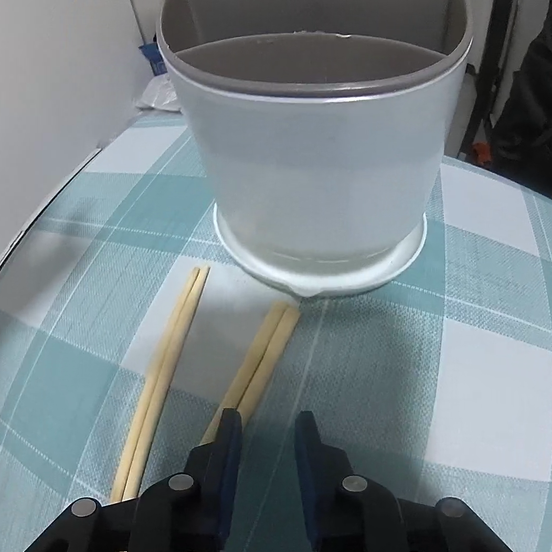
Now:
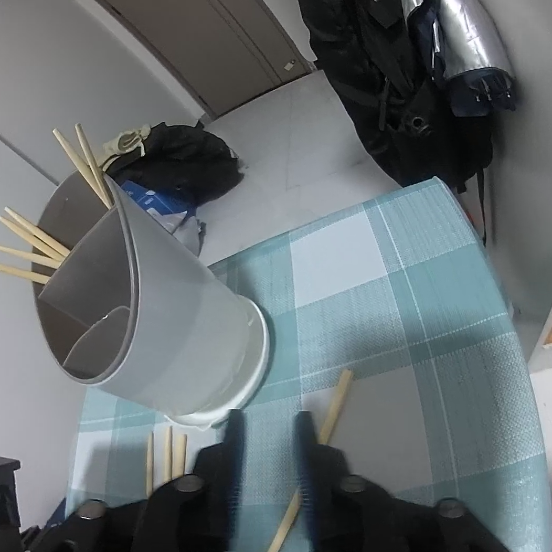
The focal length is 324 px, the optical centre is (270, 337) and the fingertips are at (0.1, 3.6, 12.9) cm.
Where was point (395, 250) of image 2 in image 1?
[546, 242]
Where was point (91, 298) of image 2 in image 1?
[278, 17]
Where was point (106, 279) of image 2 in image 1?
[319, 12]
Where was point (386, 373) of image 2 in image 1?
[531, 346]
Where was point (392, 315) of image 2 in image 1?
[541, 295]
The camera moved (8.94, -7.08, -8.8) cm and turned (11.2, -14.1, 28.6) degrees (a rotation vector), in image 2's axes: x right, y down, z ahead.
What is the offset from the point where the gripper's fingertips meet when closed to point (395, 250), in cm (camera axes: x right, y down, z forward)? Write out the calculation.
In image 1: (546, 242)
Lens distortion: too large to triangulate
Depth by eye ≈ 22.1 cm
Right of the camera ≈ 9.3 cm
Down from the camera ≈ -6.5 cm
Offset = (right, down, depth) − fingertips = (9.3, -6.5, 22.1) − (0.1, 3.6, 12.9) = (9.2, -10.1, 9.2) cm
Between the fingers? no
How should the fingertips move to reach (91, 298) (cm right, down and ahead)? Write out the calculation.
In image 1: (278, 17)
Lens distortion: too large to triangulate
Depth by eye ≈ 20.0 cm
Right of the camera ≈ -12.5 cm
Down from the camera ≈ -2.7 cm
Offset = (right, down, depth) − fingertips = (-12.5, -2.7, 20.0) − (0.1, 3.6, 12.9) = (-12.6, -6.3, 7.1) cm
Between the fingers? no
